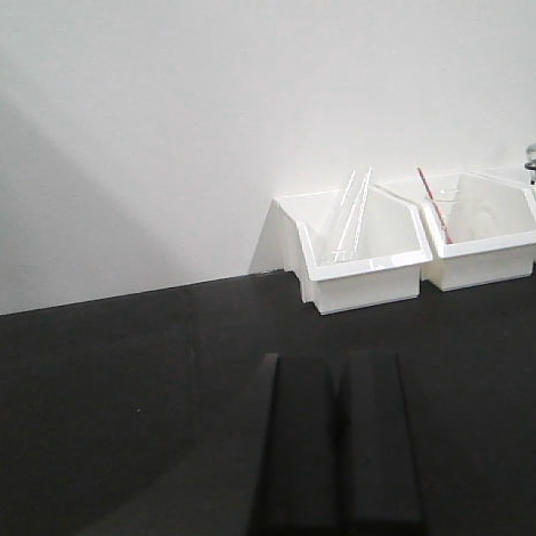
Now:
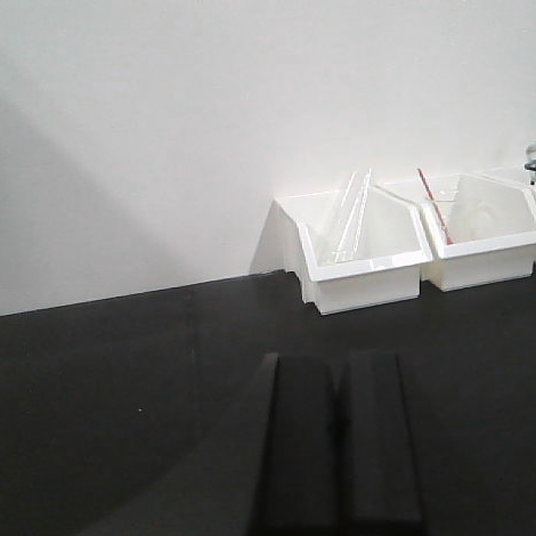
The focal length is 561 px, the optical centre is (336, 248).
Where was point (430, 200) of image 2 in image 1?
[430, 199]
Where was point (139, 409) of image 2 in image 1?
[138, 409]
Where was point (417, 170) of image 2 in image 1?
[417, 170]
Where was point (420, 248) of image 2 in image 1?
[420, 247]
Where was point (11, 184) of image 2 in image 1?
[11, 183]
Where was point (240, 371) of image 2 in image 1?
[239, 370]
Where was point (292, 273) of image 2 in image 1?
[291, 272]
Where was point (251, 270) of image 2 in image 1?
[250, 270]
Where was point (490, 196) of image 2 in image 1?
[490, 196]
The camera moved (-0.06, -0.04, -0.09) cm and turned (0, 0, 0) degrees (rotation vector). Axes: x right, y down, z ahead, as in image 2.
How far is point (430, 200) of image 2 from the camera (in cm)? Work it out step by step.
In image 1: (430, 199)
Lens distortion: small
With the camera's turn undone = (430, 199) rotated by (0, 0, 0) degrees = (430, 199)
Shift in y = 199 - 200 = -1 px, too small to triangulate
Depth by eye ≈ 88.1 cm
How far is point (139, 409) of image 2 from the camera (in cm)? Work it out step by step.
In image 1: (138, 409)
Lens distortion: small
With the camera's turn undone = (138, 409) rotated by (0, 0, 0) degrees = (138, 409)
Shift in x = 138 - 139 = -1 px, too small to triangulate
Depth by eye ≈ 50.9 cm
